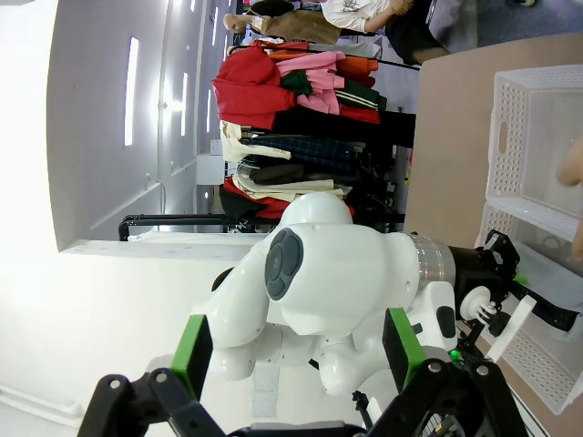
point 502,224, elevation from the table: 3.3cm
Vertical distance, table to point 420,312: 28.6cm
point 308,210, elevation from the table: 37.5cm
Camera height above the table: 44.6cm
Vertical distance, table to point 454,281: 25.0cm
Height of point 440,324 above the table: 27.4cm
